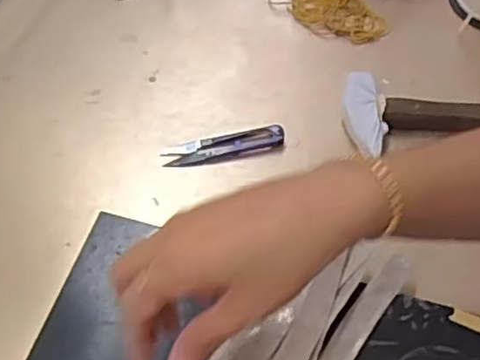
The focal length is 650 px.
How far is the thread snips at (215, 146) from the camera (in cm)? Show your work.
Endpoints: (160, 156), (284, 130)
Real size ≈ 10.5 cm
Size in the image = √((284 − 160)² + (156 − 130)²) = 127 px
Depth = focal length × real size ÷ size in the image = 650 × 10.5 ÷ 127 = 53.7 cm
